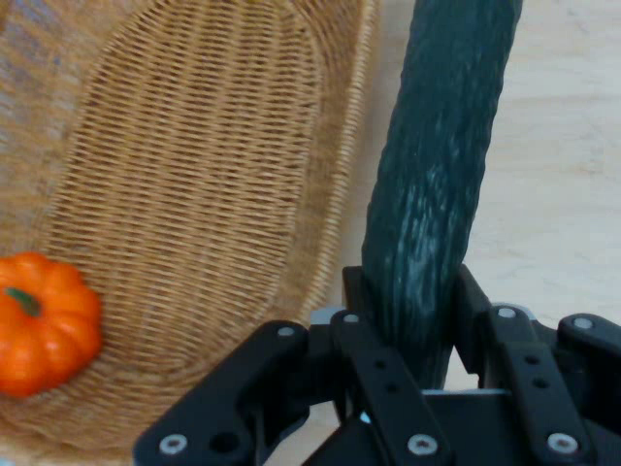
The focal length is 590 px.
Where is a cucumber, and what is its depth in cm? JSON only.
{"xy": [438, 184], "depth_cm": 16.9}
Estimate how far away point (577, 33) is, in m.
0.353
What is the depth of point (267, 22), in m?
0.396
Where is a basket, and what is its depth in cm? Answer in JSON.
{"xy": [195, 195], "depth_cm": 37.8}
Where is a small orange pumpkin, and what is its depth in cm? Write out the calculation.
Position in the image: (44, 319)
Edge pixels: (51, 260), (51, 388)
Span in pixels = 388 - 260 = 128 px
Real span: about 7.4 cm
Distance = focal length * real span / span in pixels = 590 * 7.4 / 128 = 34.1 cm
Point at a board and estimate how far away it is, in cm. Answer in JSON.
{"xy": [562, 175], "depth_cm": 33.3}
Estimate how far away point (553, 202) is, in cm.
33.0
